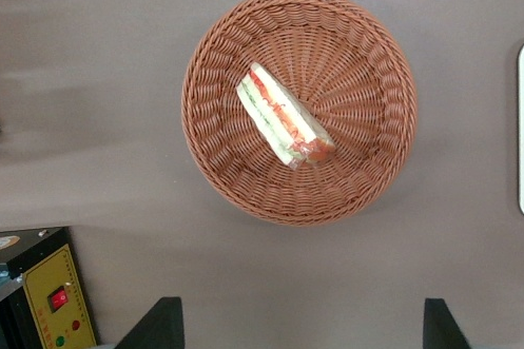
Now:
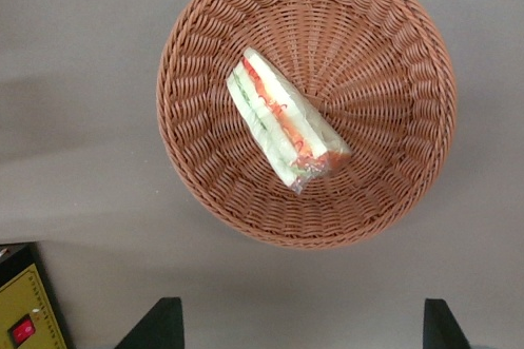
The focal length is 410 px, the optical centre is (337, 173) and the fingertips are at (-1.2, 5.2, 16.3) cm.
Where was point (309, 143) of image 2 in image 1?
[303, 131]
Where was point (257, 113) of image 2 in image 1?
[262, 111]
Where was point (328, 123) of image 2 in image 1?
[317, 122]
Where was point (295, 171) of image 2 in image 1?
[292, 153]
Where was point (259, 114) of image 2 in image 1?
[263, 112]
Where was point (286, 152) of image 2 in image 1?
[284, 138]
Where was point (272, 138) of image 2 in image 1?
[273, 129]
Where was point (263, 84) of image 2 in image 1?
[266, 90]
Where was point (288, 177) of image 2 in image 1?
[286, 158]
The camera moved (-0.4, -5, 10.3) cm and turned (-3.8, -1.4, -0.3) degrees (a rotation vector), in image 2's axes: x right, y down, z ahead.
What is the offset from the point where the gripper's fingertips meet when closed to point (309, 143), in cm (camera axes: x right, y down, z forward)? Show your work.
In image 1: (303, 131)
Lens distortion: small
Without the rotation = (303, 131) rotated by (3.8, 1.4, 0.3) degrees = (313, 103)
Shift in y = 103 - 143 = -40 px
Pixels from centre = 103 - 173 = -70 px
Depth = (focal length * move down - pixels from centre * move ahead) / shift = (410 * (-5) - (-70) * 10.3) / (-40) = (-2050 - (-721)) / (-40) = -1329 / (-40) = 33.2 cm
Right of the camera = (x - centre x) * depth / focal length = (309 - 337) * 33.2 / 410 = -2.3 cm
Down from the camera = (y - centre y) * depth / focal length = (143 - 173) * 33.2 / 410 = -2.4 cm
Offset = (right, down, depth) - fingertips = (-2.3, -2.4, 33.2) - (-1.2, 5.2, 16.3) = (-1.1, -7.6, 16.9) cm
Between the fingers? no
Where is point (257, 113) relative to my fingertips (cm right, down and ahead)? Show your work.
In image 1: (262, 111)
Lens distortion: small
Without the rotation = (262, 111) rotated by (3.8, 1.4, 0.3) degrees = (272, 83)
Shift in y = 83 - 113 = -30 px
Pixels from centre = 83 - 173 = -90 px
Depth = (focal length * move down - pixels from centre * move ahead) / shift = (410 * (-5) - (-90) * 10.3) / (-30) = (-2050 - (-927)) / (-30) = -1123 / (-30) = 37.4 cm
Right of the camera = (x - centre x) * depth / focal length = (257 - 337) * 37.4 / 410 = -7.3 cm
Down from the camera = (y - centre y) * depth / focal length = (113 - 173) * 37.4 / 410 = -5.5 cm
Offset = (right, down, depth) - fingertips = (-7.3, -5.5, 37.4) - (-1.2, 5.2, 16.3) = (-6.1, -10.7, 21.1) cm
Between the fingers? no
